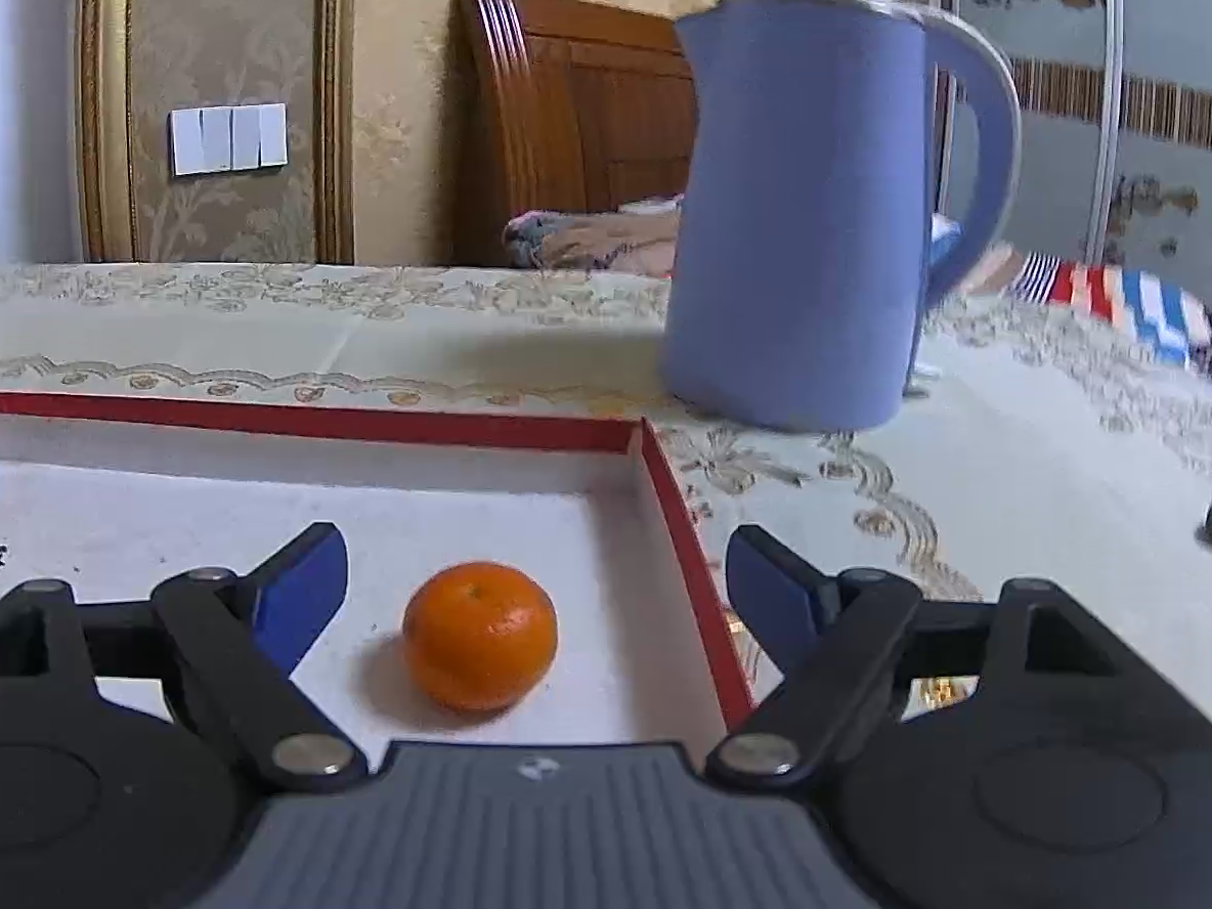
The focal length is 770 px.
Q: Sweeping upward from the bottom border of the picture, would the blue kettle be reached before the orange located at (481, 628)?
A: no
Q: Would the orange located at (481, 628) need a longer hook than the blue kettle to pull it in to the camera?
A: no
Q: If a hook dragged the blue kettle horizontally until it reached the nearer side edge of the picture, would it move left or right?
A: right
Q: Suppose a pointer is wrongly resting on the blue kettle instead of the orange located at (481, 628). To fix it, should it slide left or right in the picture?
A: left
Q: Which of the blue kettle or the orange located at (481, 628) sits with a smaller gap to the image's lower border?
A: the orange
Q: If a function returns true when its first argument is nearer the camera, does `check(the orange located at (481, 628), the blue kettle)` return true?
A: yes
